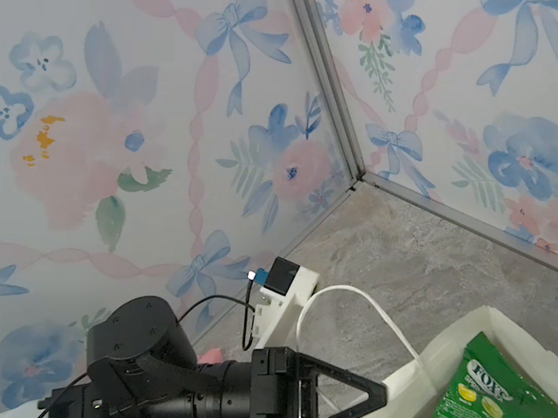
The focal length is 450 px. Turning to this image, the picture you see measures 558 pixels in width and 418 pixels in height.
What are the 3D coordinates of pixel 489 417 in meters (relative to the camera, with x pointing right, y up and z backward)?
(0.168, -0.156, -0.342)

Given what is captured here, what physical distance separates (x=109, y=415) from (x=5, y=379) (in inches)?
18.27

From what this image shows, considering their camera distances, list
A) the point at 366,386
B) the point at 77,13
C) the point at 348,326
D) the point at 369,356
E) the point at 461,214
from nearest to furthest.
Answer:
1. the point at 366,386
2. the point at 77,13
3. the point at 369,356
4. the point at 348,326
5. the point at 461,214

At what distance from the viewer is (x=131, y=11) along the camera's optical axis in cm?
66.4

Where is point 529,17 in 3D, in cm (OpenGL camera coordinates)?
(29.4, 20.8, -51.6)

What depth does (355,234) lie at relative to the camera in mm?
865

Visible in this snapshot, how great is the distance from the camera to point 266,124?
858 millimetres

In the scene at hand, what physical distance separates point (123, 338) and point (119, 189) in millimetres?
422

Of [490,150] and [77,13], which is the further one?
[490,150]

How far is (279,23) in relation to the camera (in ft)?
2.659

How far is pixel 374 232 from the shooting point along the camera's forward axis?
33.43 inches

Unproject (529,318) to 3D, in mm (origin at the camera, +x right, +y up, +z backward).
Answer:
(359, -148, -616)

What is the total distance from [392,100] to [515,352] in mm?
535

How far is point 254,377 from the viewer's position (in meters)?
0.347

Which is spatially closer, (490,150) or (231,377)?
(231,377)

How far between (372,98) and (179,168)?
370 millimetres

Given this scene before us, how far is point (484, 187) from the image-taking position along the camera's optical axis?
0.738m

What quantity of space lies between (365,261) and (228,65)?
39.5 cm

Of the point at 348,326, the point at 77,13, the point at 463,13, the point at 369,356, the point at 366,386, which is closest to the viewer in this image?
the point at 366,386

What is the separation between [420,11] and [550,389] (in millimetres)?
495

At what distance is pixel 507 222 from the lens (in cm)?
73.9

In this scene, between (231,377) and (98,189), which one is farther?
(98,189)

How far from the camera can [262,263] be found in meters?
0.964
